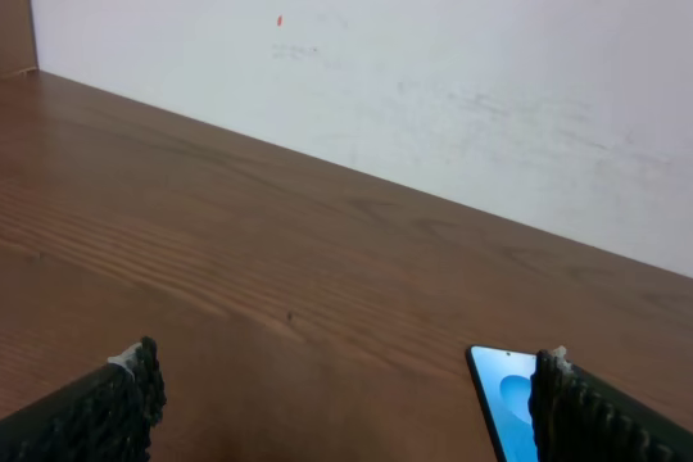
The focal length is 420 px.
Figure out whether the phone at pixel <503, 367> lies left or right of the hand.
right
Report the distance the phone at pixel <503, 367> lies ahead of the fingertips along the gripper's heading. In centimetres, please. Digits only.
18.6
